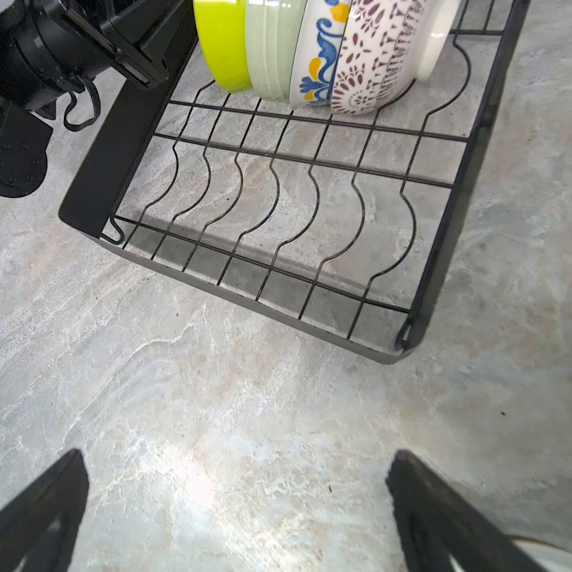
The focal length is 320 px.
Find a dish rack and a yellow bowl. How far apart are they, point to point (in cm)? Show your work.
Dish rack: at (301, 211), depth ≈ 27.9 cm
Yellow bowl: at (234, 70), depth ≈ 23.8 cm
Difference in the image plane ≈ 10.5 cm
Depth difference = 27.9 − 23.8 = 4.1 cm
Total distance = √(difference in the image plane² + depth difference²) = √(10.5² + 4.1²) = 11.3 cm
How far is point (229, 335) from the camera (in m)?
0.28
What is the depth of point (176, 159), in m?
0.34
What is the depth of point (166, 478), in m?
0.26
